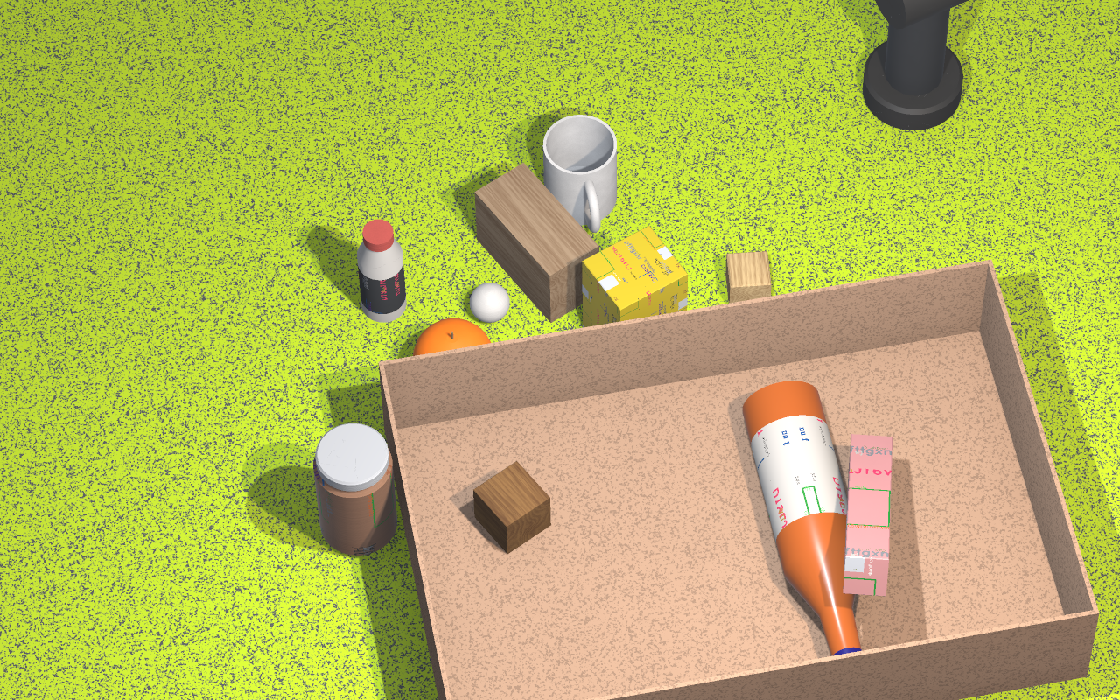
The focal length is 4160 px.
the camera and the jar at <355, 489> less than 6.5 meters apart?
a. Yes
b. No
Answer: a.
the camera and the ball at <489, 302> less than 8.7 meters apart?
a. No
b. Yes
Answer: b.
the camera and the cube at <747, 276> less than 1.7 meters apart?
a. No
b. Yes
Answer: a.
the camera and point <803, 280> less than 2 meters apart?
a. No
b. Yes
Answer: a.
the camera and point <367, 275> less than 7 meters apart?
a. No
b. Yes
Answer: b.
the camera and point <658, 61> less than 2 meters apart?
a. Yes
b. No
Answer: b.
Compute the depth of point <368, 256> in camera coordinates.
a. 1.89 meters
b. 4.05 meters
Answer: b.
